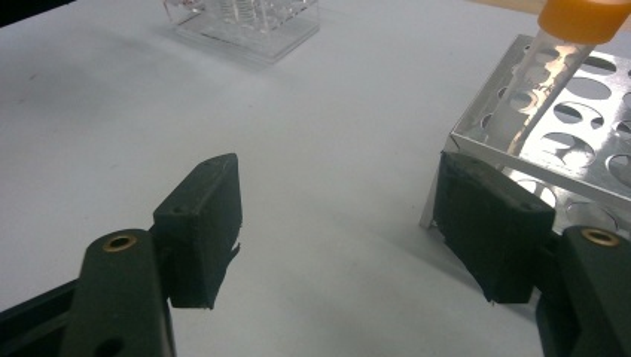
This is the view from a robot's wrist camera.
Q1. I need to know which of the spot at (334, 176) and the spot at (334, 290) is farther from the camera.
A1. the spot at (334, 176)

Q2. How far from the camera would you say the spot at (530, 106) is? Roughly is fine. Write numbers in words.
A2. twelve centimetres

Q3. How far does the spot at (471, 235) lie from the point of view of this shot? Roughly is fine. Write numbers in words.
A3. eight centimetres

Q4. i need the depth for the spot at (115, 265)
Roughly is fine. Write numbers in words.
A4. six centimetres

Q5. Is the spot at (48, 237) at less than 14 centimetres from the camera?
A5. no

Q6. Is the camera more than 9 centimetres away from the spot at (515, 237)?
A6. no

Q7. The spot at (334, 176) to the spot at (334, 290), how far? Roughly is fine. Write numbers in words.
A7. eight centimetres

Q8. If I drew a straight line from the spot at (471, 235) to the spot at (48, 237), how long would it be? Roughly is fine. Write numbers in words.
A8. twenty-four centimetres

